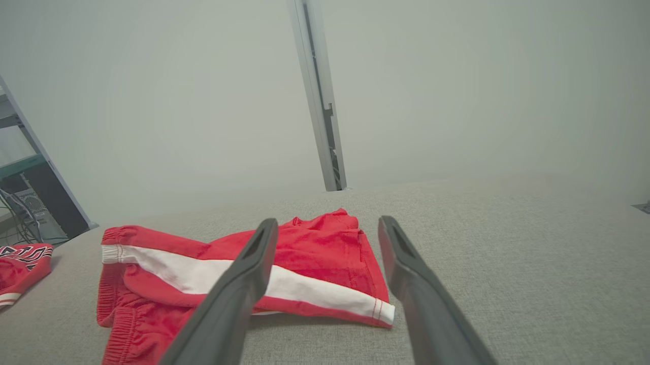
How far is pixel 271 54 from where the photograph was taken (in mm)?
646

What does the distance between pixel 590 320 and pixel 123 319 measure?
0.375 m

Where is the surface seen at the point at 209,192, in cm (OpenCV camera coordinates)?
(-39.0, -3.2, 84.3)

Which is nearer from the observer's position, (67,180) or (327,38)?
(327,38)

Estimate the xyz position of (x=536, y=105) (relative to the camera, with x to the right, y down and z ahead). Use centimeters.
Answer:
(55.0, -25.1, 63.0)

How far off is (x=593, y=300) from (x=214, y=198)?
0.893 m

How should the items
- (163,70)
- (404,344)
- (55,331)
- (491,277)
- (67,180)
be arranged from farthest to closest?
1. (67,180)
2. (163,70)
3. (55,331)
4. (491,277)
5. (404,344)

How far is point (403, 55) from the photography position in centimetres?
61.8

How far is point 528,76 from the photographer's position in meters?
0.604

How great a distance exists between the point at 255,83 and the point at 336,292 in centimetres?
65.3

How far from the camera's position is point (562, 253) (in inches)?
9.51

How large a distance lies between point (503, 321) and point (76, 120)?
1156 millimetres

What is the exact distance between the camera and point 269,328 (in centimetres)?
22.2

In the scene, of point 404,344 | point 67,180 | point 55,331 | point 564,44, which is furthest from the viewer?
point 67,180

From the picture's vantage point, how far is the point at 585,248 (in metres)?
0.243

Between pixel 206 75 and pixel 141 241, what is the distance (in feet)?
1.959

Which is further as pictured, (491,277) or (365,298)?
(491,277)

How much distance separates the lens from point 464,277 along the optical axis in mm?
237

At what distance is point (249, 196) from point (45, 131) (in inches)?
28.54

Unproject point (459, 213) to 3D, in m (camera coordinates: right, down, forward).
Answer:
(0.182, 0.016, 0.337)

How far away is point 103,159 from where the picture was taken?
82.5cm

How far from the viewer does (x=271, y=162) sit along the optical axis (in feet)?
2.539

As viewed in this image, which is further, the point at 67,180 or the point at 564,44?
the point at 67,180
